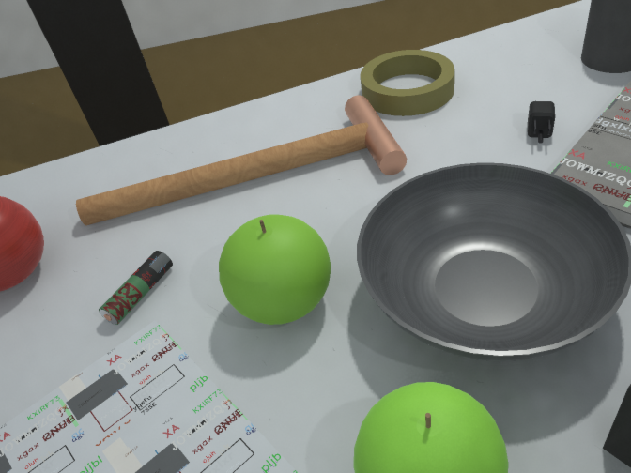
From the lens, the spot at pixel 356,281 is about 43.9 cm away.
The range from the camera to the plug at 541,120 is 51.9 cm.
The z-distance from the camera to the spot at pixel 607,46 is 58.3 cm.
